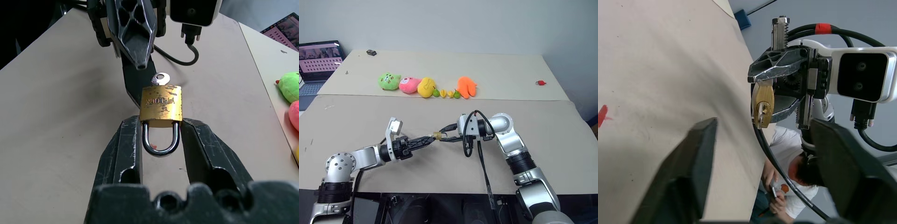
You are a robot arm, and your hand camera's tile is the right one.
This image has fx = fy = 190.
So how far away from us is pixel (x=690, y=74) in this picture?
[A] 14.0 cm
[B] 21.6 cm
[B]
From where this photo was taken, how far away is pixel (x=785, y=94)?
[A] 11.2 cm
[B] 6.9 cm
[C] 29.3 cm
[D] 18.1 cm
[D]
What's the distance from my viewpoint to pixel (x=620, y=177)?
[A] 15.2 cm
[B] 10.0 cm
[B]
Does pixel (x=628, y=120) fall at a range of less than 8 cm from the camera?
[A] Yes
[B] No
[B]
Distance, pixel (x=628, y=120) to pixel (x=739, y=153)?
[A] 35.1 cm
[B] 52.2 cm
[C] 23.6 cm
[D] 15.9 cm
[D]
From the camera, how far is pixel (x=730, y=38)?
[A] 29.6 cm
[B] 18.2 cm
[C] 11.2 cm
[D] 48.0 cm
[D]
